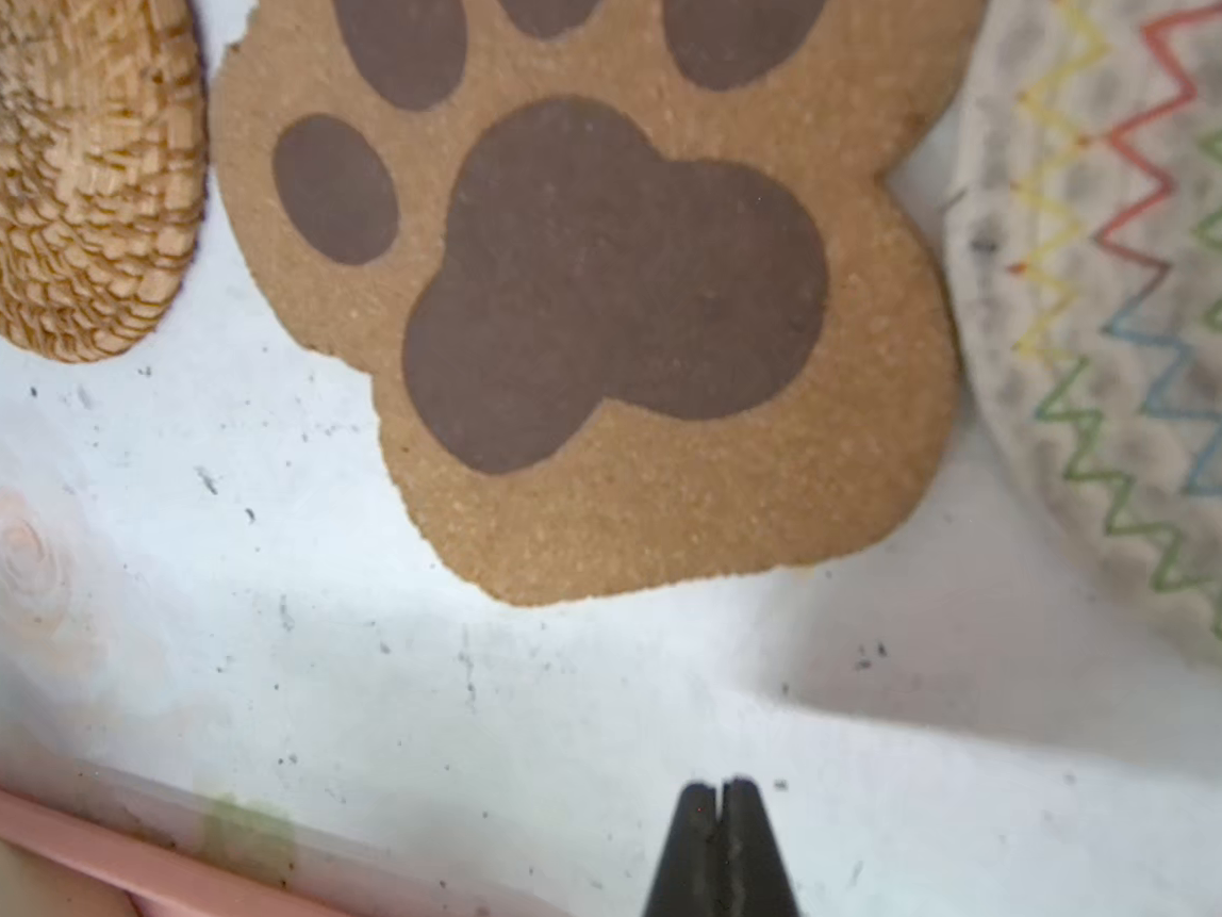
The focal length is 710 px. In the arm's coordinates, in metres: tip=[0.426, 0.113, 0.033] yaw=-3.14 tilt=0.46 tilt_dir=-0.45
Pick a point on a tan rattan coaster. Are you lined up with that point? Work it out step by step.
Tan rattan coaster: at (17, 52)
Going straight down, the gripper lands at: (757, 729)
Gap right in the picture ≈ -0.143 m
Gap up in the picture ≈ 0.098 m
Picture right, in the arm's axes = (cos(yaw), sin(yaw)) = (cos(-3.14), sin(-3.14)) = (-1.000, -0.002)
Picture up, in the arm's axes = (-sin(yaw), cos(yaw)) = (0.002, -1.000)
Move = gap right × picture right + gap up × picture up = -0.143 × (-1.000, -0.002) + 0.098 × (0.002, -1.000) = (0.143, -0.098) m
Target = tip + move = (0.426, 0.113) + (0.143, -0.098) = (0.569, 0.015) m
Distance to move = √(0.143² + (-0.098)²) = 0.173 m
Lined up (within 0.02 m)? 0.173 ≥ 0.02, so no
